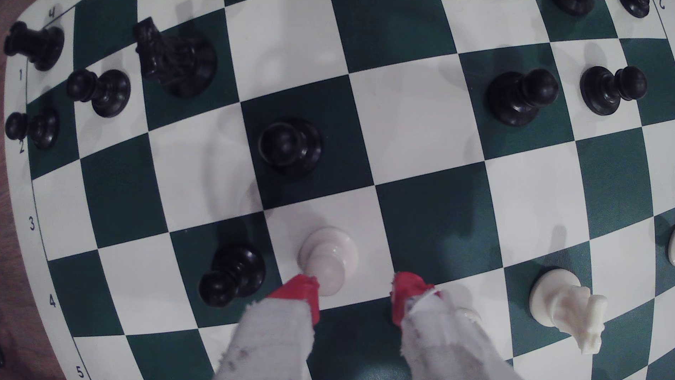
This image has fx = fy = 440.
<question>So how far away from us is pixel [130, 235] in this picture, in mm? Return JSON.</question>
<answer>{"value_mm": 148}</answer>
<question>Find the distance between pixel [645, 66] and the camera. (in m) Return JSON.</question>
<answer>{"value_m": 0.130}</answer>
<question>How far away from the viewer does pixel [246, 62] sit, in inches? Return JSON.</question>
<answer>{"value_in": 5.6}</answer>
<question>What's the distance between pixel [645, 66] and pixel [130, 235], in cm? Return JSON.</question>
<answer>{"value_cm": 21.8}</answer>
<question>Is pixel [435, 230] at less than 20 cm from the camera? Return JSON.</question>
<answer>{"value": true}</answer>
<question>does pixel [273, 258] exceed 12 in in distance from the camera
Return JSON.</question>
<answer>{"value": false}</answer>
